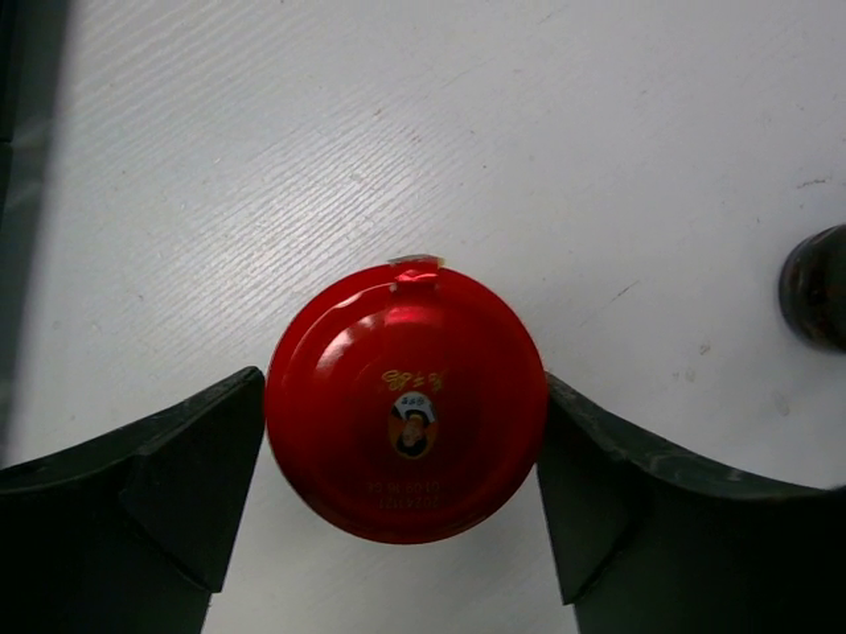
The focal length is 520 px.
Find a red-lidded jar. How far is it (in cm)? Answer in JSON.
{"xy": [406, 392], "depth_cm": 11.2}
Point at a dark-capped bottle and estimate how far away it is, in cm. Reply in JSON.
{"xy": [812, 284], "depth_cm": 24.5}
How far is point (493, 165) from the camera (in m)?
0.253
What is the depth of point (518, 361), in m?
0.117
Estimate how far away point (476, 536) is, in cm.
25.9
